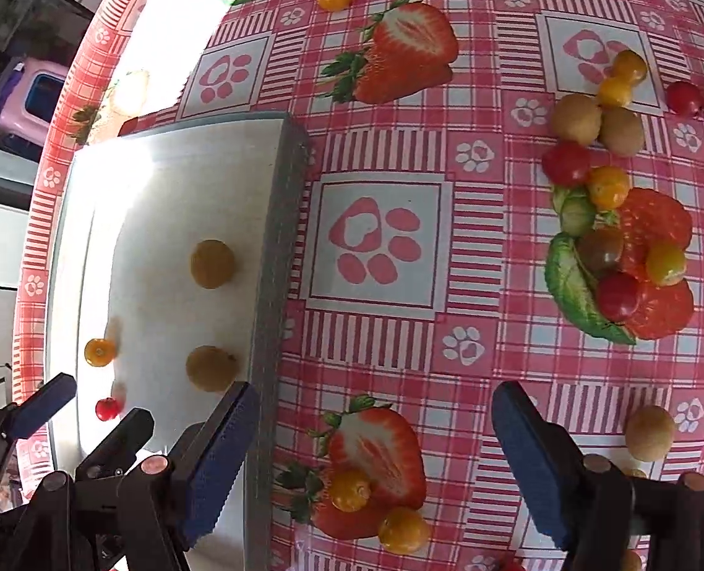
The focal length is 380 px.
Question: How much distance separates the camera from point column 366, row 486? Use centimeters. Reply in plain English.
Answer: 17.0 centimeters, roughly.

Question: Report the depth value at point column 140, row 253. Use centimeters. Reply in plain English.
Answer: Around 24.1 centimeters.

Question: how far away is point column 542, row 120 from the camera in this shot
Use centimeters. Reply in plain English.
Answer: Estimated at 16.7 centimeters.

Question: What is the depth value of point column 518, row 64? Use centimeters. Reply in plain English.
Answer: 17.3 centimeters or so.

Question: I'd like to know how much farther point column 109, row 18 is than point column 517, row 397 from where the camera is. Use centimeters. Reply in plain English.
Answer: Around 15.9 centimeters deeper.

